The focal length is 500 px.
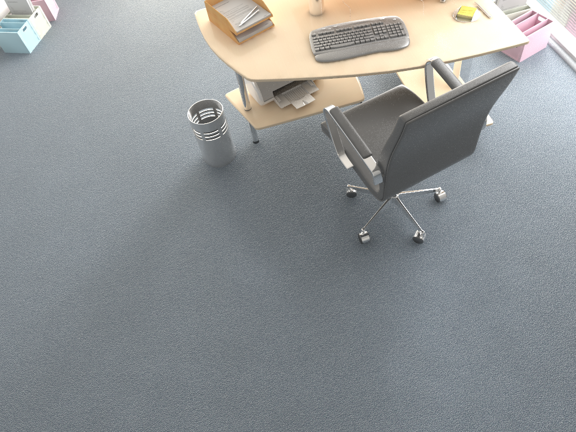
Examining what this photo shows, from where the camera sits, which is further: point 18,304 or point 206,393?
point 18,304

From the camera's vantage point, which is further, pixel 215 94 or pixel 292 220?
pixel 215 94

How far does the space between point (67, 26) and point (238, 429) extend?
3662mm

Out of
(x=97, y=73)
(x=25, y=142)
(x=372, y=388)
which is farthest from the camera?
(x=97, y=73)

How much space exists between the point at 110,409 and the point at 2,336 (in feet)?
2.53

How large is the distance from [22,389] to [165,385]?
715 millimetres

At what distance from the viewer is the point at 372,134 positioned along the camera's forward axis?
2348mm

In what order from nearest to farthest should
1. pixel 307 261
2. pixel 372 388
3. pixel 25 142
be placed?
pixel 372 388 → pixel 307 261 → pixel 25 142

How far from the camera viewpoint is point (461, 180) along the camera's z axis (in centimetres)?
280

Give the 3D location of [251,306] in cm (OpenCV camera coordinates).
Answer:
(-19, 45, 251)

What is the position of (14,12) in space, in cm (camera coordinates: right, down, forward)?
(-225, -167, 411)

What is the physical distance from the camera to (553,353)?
2.19 metres

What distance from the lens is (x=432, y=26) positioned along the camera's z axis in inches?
96.7

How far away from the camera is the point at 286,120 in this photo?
2.85 m

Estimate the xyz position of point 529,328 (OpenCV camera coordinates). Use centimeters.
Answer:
(110, 51, 227)

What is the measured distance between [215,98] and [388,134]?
61.1 inches

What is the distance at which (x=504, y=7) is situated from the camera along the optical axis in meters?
3.30

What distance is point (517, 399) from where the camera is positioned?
210 cm

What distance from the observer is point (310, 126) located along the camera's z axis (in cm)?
319

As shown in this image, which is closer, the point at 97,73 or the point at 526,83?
the point at 526,83

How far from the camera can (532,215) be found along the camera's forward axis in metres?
2.61

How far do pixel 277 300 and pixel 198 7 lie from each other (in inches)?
111

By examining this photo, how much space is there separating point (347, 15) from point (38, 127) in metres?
2.30
